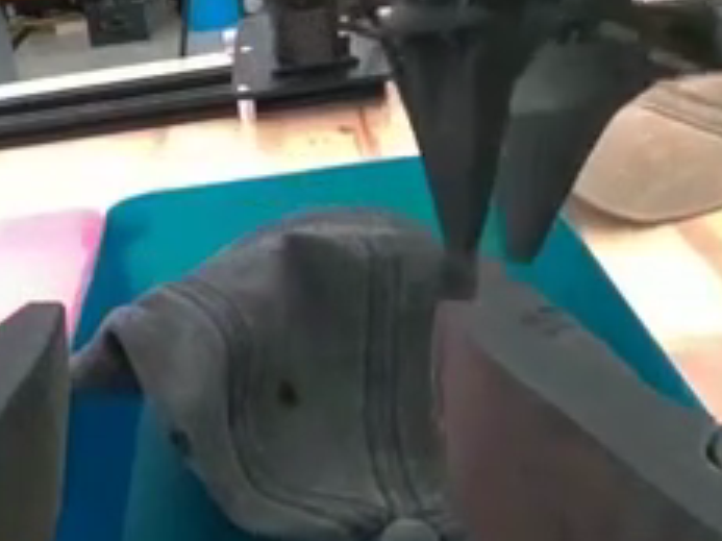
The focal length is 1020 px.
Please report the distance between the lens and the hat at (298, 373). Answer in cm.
36.7

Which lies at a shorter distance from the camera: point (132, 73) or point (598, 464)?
point (598, 464)

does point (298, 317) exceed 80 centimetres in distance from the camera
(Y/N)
N

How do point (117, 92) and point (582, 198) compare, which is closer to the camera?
point (582, 198)

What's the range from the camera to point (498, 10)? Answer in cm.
31.1

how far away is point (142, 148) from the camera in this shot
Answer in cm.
73.2

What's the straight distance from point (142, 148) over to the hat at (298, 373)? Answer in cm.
41.1

